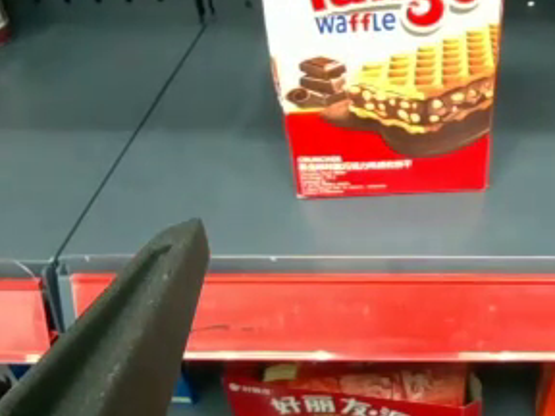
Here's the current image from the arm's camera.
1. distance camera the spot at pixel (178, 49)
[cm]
49.9 cm
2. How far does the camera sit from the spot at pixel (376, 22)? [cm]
28.0 cm
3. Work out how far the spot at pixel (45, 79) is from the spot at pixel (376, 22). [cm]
27.5 cm
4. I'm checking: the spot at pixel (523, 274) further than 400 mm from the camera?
No
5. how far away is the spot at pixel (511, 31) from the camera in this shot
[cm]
46.4 cm
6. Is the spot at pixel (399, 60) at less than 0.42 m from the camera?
Yes
